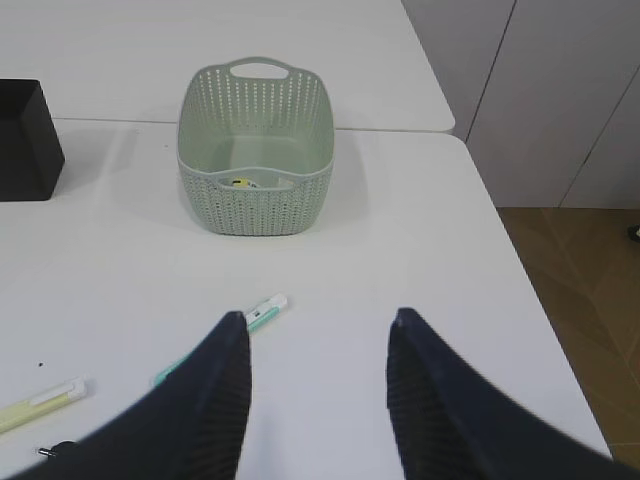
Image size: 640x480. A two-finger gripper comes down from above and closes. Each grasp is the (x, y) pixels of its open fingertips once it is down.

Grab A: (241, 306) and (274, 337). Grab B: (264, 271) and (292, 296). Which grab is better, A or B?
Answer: A

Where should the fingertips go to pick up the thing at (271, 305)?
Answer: [[258, 300], [283, 325]]

